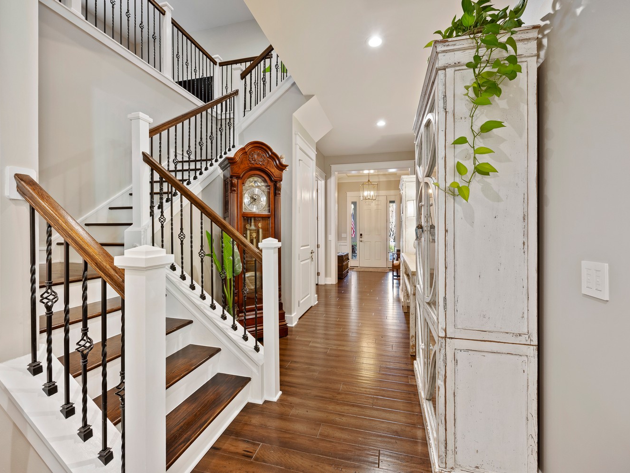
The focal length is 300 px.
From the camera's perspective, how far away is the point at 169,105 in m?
3.90

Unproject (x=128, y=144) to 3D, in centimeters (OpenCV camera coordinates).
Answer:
(-208, -103, 333)

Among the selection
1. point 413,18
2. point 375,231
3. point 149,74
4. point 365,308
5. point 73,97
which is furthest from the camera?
point 375,231

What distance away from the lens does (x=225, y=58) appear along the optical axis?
633 centimetres

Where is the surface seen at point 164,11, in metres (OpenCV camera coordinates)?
(-1.96, -2.94, 3.89)

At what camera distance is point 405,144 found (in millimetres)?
5622

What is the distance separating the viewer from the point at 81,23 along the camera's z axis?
282 centimetres

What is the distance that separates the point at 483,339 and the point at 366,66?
8.89 ft

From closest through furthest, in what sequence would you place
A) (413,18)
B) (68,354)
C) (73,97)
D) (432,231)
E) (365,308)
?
1. (68,354)
2. (432,231)
3. (413,18)
4. (73,97)
5. (365,308)

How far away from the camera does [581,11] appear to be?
102 centimetres

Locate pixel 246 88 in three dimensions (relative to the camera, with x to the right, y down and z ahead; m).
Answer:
(-1.03, -2.25, 4.52)

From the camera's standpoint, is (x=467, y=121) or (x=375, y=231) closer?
(x=467, y=121)

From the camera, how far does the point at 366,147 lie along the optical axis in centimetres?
583

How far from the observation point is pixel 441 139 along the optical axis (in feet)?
4.54

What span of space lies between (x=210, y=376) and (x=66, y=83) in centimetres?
290

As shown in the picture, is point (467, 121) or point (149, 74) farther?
point (149, 74)

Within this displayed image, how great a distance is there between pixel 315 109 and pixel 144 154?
2.35 m

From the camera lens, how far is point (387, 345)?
308 cm

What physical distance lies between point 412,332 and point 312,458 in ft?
5.02

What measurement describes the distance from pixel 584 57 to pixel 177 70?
4.74 metres

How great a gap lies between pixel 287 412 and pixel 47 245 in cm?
161

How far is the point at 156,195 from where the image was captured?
3.15 meters

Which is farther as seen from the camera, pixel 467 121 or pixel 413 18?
pixel 413 18
